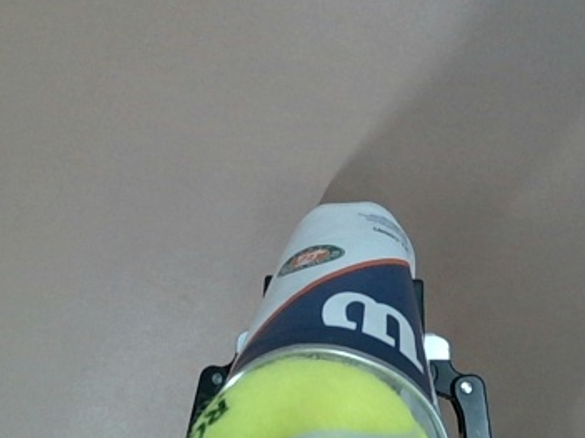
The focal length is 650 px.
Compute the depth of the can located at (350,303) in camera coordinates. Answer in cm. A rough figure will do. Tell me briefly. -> Depth: 20 centimetres.
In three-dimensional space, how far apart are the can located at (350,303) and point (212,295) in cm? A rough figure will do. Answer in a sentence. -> It's about 23 centimetres.
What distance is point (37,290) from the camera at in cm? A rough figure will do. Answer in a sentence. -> Point (37,290) sits about 43 centimetres away.
